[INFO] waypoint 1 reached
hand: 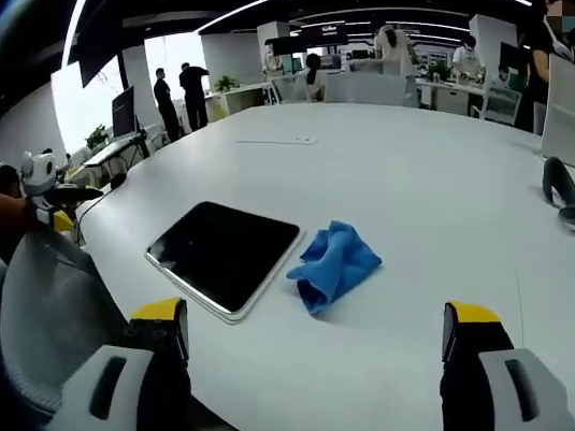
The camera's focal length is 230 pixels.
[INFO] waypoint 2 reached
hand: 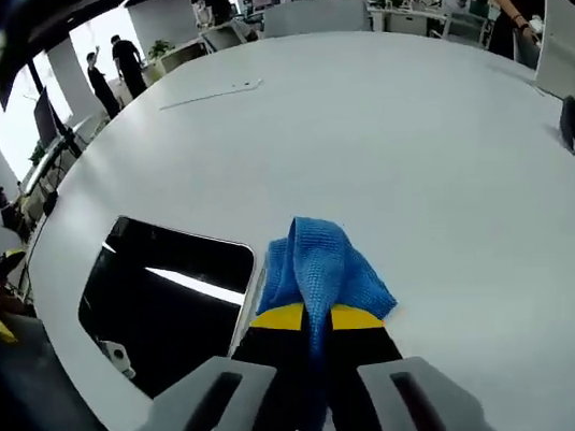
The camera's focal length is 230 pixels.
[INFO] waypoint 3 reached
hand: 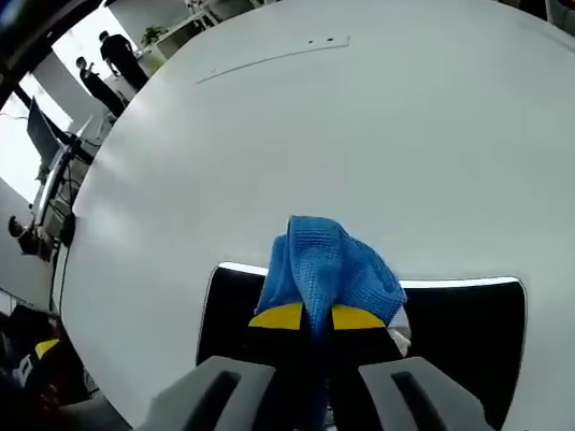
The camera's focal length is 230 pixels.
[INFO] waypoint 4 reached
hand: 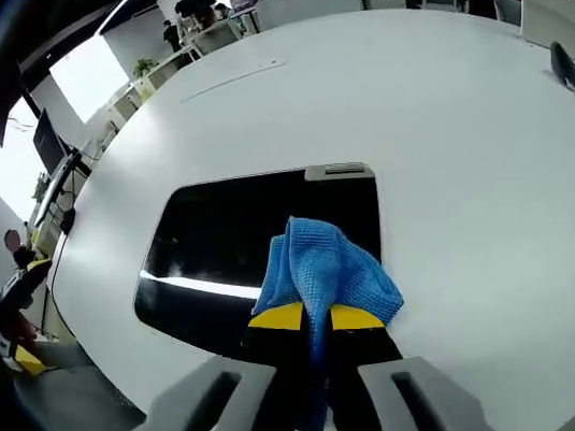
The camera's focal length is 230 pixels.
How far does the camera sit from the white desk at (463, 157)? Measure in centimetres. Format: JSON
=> {"value_cm": 15.0}
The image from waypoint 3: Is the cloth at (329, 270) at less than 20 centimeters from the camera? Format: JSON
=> {"value": true}
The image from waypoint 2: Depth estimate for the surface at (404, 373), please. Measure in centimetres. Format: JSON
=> {"value_cm": 5.1}
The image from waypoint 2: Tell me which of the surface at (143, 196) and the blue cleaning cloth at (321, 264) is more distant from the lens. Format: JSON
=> {"value": "surface at (143, 196)"}
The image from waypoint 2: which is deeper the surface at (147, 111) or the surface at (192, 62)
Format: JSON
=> {"value": "surface at (192, 62)"}
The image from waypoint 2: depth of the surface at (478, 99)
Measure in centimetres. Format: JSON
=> {"value_cm": 25.2}
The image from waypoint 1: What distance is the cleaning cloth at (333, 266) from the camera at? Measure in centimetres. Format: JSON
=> {"value_cm": 22.0}
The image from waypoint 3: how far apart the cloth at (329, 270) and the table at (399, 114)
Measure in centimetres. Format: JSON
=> {"value_cm": 16.4}
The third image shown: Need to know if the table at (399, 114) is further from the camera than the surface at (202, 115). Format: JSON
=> {"value": false}
